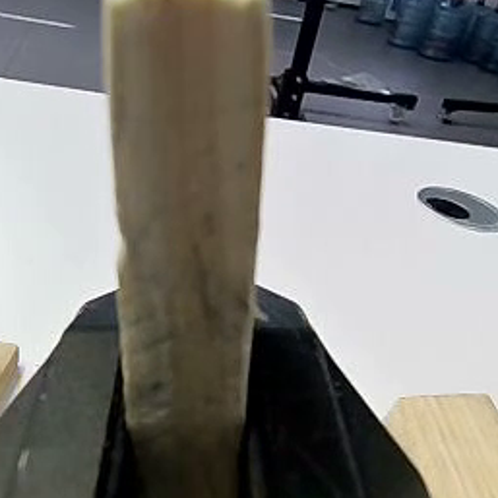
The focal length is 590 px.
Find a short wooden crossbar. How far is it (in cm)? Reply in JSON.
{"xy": [186, 130], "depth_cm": 5.1}
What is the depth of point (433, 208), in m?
0.398
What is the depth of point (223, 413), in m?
0.062
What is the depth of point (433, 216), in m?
0.387
